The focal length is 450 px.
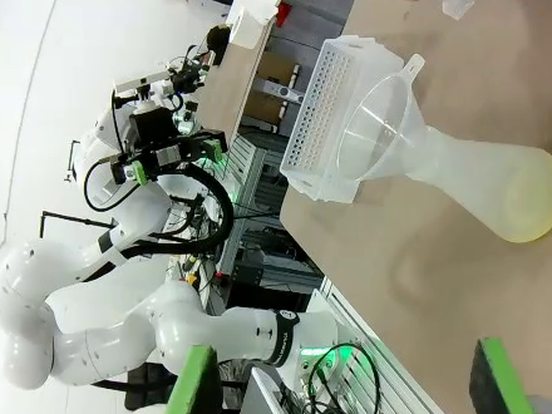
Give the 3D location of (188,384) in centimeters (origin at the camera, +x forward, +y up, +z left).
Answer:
(11.7, -4.8, 2.5)

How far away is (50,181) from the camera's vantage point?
428.4cm

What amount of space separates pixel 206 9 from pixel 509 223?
4.554 m

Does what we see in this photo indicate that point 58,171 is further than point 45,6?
Yes

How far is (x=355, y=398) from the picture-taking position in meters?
0.848

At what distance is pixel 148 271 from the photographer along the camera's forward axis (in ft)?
14.487

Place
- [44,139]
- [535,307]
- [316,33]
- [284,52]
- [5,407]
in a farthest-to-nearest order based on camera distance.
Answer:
[44,139] > [284,52] > [316,33] > [5,407] > [535,307]

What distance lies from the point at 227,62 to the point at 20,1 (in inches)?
113.58

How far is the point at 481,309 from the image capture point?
464 millimetres

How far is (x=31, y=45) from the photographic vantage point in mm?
3773

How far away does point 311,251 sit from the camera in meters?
0.882

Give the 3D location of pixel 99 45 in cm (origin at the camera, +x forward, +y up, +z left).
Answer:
(405.9, 158.2, 175.3)

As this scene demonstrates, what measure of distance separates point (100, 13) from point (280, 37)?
5.921ft

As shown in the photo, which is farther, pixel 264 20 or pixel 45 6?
pixel 45 6

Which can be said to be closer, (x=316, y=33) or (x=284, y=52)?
(x=316, y=33)

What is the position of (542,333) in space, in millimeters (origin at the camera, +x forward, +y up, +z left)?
(380, -123, -261)

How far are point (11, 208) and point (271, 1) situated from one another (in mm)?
3767

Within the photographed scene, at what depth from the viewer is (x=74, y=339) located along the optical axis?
2.677 feet

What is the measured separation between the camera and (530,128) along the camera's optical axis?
45.3 cm

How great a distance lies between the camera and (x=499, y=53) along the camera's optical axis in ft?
1.700

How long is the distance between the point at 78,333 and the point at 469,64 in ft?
2.787

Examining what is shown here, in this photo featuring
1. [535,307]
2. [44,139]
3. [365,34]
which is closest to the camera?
[535,307]

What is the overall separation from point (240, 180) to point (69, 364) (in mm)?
1287
